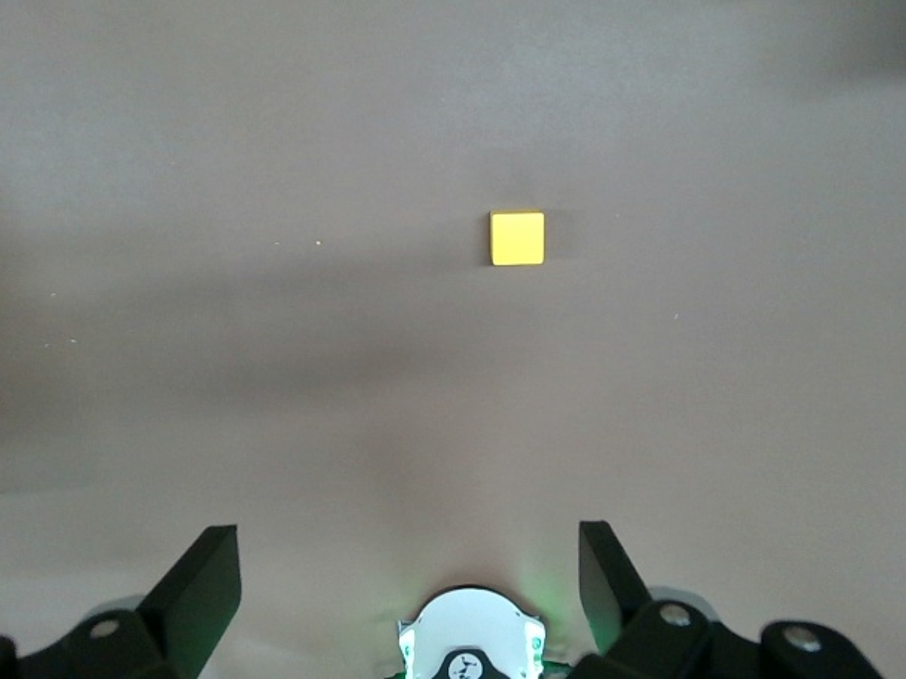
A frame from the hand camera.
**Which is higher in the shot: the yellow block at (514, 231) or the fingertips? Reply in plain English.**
The yellow block at (514, 231) is higher in the shot.

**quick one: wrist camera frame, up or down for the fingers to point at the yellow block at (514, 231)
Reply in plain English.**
Head up to aim at the yellow block at (514, 231).

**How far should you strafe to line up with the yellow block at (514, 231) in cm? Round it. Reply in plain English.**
Roughly 8 cm to the right for the yellow block at (514, 231).

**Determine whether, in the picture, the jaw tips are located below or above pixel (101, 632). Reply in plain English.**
In the picture, the jaw tips are above pixel (101, 632).

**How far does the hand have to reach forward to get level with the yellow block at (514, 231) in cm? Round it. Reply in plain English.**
About 41 cm along the axis.

